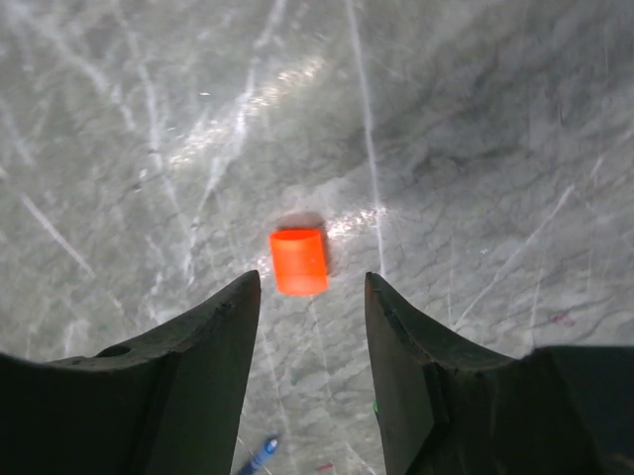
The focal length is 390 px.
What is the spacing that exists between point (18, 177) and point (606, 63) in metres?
0.29

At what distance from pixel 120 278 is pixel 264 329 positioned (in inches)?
3.67

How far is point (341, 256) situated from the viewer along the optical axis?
7.93 inches

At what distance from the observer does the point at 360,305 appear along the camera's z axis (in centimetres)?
21.3

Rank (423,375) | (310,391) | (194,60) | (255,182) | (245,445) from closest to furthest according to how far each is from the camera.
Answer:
(423,375)
(194,60)
(255,182)
(310,391)
(245,445)

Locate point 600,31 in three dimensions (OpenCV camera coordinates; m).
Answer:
(0.100, -0.075, 0.140)

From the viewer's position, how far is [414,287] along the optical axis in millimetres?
202

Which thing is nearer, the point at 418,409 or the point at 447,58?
the point at 418,409

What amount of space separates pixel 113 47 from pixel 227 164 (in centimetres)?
7.2

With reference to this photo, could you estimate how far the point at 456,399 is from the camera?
49 mm

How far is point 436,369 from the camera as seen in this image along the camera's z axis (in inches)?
2.39

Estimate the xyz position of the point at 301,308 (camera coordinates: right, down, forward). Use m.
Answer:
(-0.013, 0.041, 0.221)

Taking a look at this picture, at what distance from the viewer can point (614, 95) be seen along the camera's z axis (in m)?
0.15

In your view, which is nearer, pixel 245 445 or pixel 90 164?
pixel 90 164

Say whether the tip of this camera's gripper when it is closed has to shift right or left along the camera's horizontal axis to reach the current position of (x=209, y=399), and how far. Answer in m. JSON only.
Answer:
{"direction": "left", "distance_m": 0.021}

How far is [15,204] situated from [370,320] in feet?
0.73

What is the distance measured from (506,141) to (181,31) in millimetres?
146

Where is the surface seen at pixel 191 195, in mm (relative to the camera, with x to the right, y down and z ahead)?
(-69, -21, 201)

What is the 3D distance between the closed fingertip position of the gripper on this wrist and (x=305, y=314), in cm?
7.8

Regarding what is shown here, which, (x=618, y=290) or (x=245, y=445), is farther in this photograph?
(x=245, y=445)

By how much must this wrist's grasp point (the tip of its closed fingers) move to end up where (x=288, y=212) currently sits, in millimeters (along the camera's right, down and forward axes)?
(-13, -30, 46)

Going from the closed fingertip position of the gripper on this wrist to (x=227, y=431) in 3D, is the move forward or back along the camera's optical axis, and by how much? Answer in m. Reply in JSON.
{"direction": "back", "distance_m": 0.046}

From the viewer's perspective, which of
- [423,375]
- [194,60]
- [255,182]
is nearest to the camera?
[423,375]

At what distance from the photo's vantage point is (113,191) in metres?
0.21

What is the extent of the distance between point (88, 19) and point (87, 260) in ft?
0.44

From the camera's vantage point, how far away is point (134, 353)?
73 millimetres

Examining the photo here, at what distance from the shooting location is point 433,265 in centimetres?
19.4
